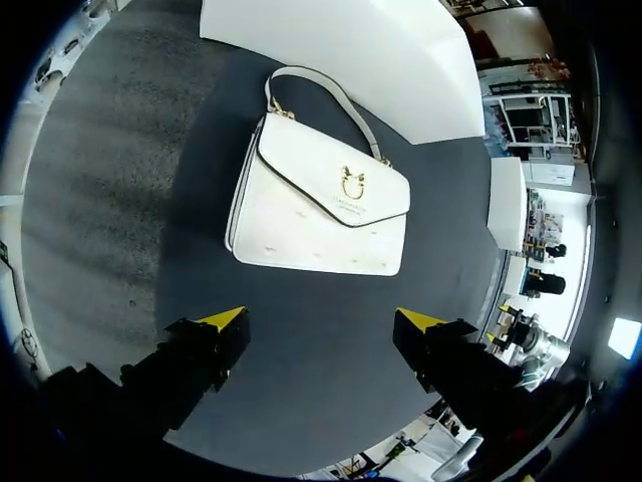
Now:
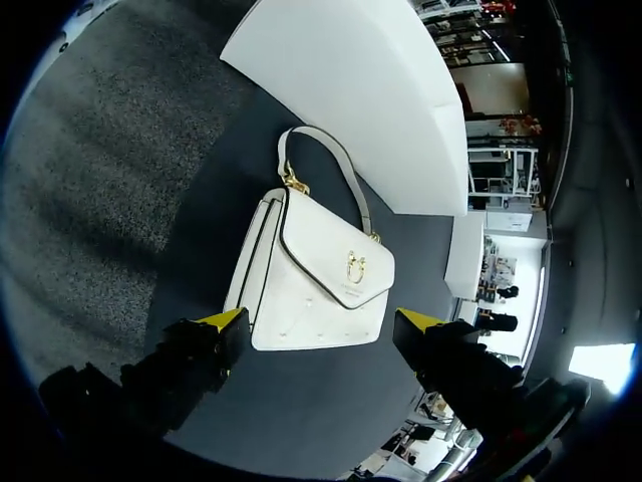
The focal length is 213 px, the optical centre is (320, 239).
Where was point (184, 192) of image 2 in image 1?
[183, 140]
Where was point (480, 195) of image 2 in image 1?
[522, 145]
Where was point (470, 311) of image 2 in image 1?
[519, 269]
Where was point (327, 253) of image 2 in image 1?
[314, 166]
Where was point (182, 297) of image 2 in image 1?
[187, 230]
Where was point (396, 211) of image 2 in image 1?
[413, 141]
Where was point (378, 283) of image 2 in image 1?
[388, 205]
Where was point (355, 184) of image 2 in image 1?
[353, 111]
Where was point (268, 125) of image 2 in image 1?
[253, 74]
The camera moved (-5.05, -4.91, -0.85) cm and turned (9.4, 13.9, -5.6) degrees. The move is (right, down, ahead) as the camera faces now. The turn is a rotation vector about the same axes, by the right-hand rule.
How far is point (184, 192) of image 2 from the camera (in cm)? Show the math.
In image 1: (183, 140)
Lens distortion: too large to triangulate
Depth by eye ≈ 15.4 cm
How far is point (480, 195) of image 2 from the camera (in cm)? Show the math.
In image 1: (522, 145)
Lens distortion: too large to triangulate
Depth by eye ≈ 324.3 cm
